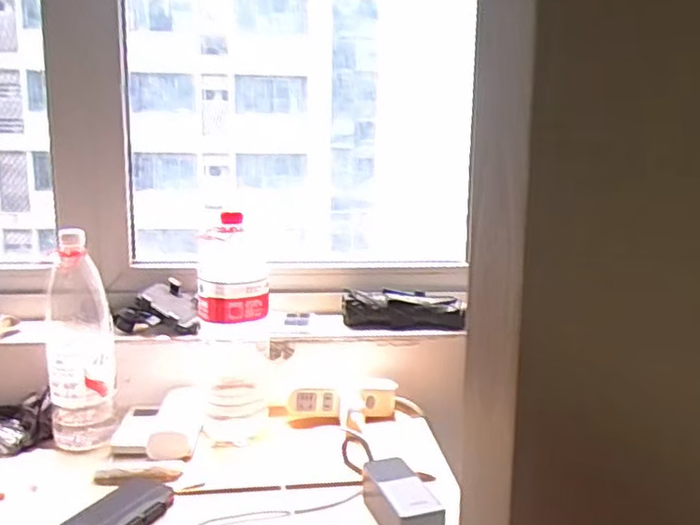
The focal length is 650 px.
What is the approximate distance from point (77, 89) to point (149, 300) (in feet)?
1.259

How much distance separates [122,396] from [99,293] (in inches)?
6.39

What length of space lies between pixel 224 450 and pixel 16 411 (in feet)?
1.173

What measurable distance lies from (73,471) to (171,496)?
0.532 ft

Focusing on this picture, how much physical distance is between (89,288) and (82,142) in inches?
12.14

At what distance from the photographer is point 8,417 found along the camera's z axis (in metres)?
1.007

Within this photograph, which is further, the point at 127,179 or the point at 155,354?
the point at 127,179

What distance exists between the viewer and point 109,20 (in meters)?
1.161

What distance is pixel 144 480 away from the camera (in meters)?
0.814

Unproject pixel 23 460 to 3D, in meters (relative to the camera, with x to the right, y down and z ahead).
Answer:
(-0.454, 0.275, 0.908)

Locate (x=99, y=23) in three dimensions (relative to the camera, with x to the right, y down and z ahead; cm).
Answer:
(-43.6, -41.5, 113.4)

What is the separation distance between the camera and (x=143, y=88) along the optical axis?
117.9 cm

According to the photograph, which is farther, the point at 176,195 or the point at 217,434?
the point at 176,195

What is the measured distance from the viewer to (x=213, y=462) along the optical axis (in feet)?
2.942

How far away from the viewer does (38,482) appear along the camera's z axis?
846 millimetres

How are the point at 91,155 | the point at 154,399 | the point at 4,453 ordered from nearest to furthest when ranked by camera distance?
the point at 4,453 < the point at 154,399 < the point at 91,155

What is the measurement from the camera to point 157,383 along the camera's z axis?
102.2cm

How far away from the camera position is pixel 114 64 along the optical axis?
1.169m

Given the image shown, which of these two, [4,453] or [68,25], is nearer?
[4,453]

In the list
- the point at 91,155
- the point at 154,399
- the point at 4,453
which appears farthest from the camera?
the point at 91,155

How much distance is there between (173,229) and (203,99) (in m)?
0.281

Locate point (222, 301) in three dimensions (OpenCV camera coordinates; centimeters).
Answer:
(-18.3, 5.5, 93.4)

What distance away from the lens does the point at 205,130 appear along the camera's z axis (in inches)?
47.98
